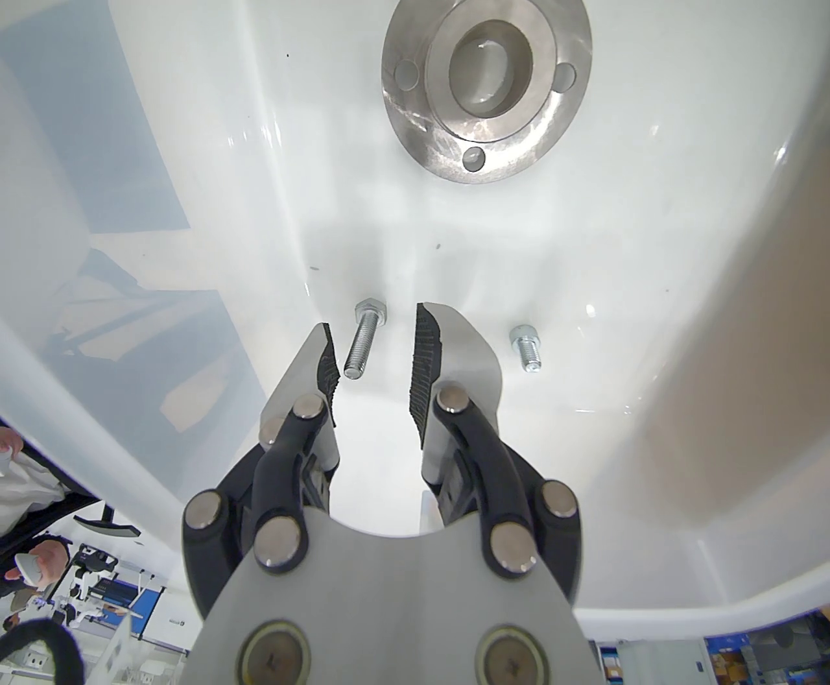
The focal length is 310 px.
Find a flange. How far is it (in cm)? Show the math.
Pixel: (415, 96)
Endpoints: (382, 92), (584, 92)
Size in pixels = 584 - 382 = 202 px
Real size: about 5.7 cm
Distance = focal length * real size / size in pixels = 310 * 5.7 / 202 = 8.7 cm
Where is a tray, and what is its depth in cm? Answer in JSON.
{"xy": [649, 292], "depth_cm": 12.1}
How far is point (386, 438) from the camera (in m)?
0.214
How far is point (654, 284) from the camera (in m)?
0.119
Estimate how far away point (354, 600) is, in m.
0.050
